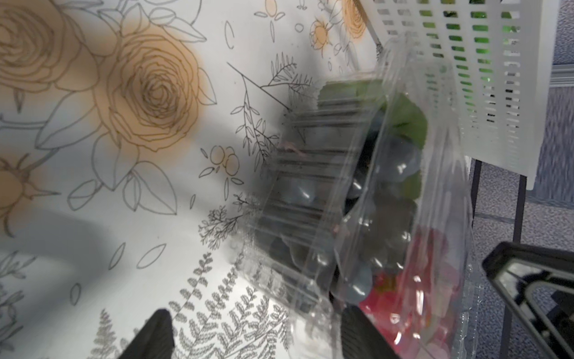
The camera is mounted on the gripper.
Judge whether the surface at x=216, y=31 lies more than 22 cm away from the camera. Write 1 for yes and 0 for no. 0
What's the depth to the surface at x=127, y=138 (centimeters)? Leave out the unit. 9.9
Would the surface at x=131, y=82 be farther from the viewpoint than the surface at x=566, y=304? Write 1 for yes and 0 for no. 0
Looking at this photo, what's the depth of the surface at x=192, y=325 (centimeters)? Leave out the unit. 13.7
